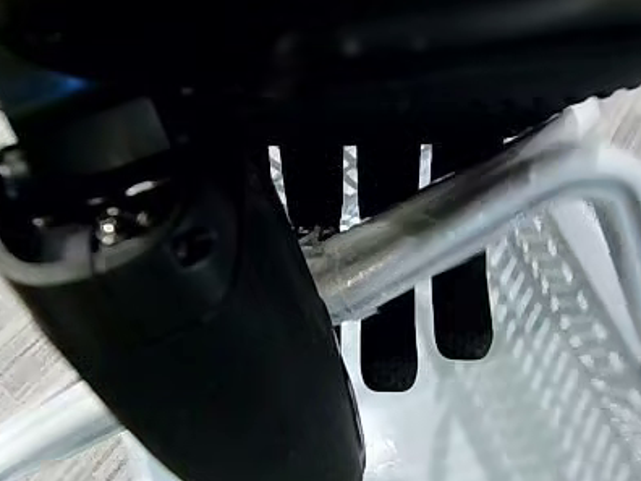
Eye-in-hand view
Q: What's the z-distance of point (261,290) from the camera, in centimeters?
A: Approximately 6.2 centimeters.
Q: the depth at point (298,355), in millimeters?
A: Approximately 69 millimeters.
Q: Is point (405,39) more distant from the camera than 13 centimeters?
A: No.
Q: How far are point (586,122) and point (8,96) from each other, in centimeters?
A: Approximately 9.2 centimeters.
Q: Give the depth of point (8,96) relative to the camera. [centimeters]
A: Approximately 6.0 centimeters.
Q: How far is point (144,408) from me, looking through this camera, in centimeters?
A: Approximately 6.5 centimeters.
